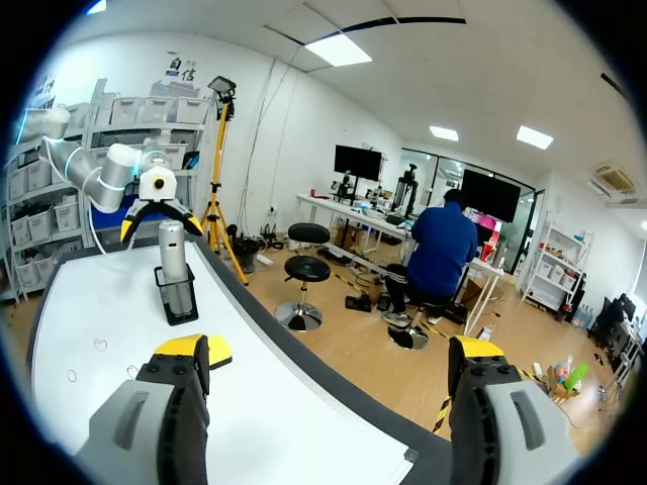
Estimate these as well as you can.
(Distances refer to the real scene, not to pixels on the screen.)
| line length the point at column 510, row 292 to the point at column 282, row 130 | 4.78 meters |
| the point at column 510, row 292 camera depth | 2.85 meters |
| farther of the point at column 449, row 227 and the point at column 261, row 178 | the point at column 261, row 178 |
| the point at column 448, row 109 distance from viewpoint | 2.53 meters |
